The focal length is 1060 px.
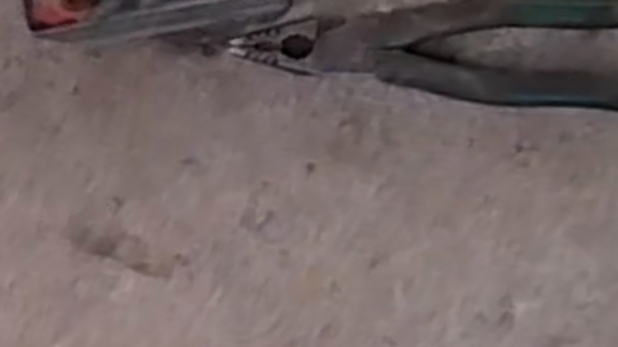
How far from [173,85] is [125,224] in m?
0.070

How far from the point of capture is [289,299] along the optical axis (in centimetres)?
50.8

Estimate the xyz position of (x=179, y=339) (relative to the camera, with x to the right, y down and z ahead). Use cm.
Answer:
(-6.1, 7.9, 51.1)

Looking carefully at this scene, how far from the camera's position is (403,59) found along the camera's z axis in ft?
1.593

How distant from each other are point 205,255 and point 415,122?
0.118m

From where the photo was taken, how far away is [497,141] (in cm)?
49.9

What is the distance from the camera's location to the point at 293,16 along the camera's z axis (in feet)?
1.634

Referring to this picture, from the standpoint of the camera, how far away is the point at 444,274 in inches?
19.89

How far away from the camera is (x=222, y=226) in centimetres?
50.6

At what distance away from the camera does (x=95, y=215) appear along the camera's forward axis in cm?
51.0

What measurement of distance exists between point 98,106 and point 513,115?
0.198 metres

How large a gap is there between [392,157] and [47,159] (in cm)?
16.4

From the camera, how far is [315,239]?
0.506m

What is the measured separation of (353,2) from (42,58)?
0.493 feet

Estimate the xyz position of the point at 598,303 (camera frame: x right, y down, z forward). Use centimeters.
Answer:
(13.7, 6.1, 50.0)

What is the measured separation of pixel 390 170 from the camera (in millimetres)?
506

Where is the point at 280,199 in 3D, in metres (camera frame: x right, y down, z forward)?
(-0.014, 0.012, 0.505)
